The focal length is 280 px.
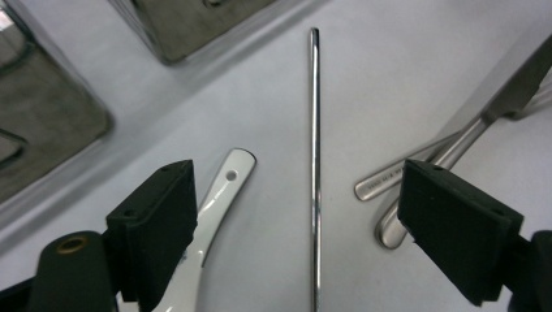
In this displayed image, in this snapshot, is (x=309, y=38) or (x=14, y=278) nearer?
(x=14, y=278)

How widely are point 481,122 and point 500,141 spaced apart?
0.031 meters

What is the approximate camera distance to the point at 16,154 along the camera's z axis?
4.99 inches

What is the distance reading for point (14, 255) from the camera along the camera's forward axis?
14.8cm

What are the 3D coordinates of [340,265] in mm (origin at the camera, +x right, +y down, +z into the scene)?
(38, 65, 168)

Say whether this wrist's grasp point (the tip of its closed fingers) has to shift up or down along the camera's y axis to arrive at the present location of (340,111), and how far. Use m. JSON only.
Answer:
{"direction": "up", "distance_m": 0.038}

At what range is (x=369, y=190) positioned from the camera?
0.180 metres

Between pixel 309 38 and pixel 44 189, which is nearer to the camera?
pixel 44 189

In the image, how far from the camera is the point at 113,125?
17.0 cm

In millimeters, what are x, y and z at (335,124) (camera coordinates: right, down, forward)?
(40, -22, 189)

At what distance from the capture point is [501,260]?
6.4 centimetres

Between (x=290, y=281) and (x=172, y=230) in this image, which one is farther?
(x=290, y=281)

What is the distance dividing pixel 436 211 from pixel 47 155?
175 millimetres

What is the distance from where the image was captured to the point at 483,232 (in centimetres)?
6.6

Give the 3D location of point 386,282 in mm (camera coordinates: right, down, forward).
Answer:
(66, 76, 169)

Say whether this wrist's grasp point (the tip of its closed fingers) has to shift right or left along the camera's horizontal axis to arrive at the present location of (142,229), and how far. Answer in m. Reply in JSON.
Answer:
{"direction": "left", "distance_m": 0.040}

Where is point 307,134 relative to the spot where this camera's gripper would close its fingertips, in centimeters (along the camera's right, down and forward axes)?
(1.1, -2.2, 7.1)

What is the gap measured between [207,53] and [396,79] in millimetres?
134

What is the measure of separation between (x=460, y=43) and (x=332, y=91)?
11.6 cm

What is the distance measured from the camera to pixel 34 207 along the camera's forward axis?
0.506 ft

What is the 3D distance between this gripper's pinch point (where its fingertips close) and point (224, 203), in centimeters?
6.3

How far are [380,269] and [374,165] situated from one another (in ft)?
0.212

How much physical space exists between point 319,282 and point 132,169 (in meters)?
0.128

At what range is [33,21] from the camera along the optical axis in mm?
179

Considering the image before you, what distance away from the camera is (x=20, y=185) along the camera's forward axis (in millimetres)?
146

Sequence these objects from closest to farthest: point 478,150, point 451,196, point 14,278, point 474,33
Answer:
point 451,196 → point 14,278 → point 478,150 → point 474,33

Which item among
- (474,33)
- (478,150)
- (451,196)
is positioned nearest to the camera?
(451,196)
